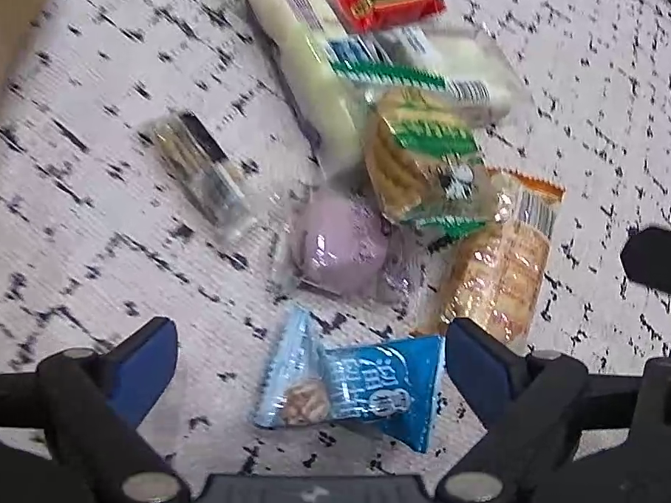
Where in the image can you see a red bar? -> <387, 2>
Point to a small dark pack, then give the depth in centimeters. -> <201, 170>, 20.8 centimeters
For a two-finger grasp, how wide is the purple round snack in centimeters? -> about 3.5 centimeters
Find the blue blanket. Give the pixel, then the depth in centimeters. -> blue blanket not found
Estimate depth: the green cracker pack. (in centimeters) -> about 20.5 centimeters
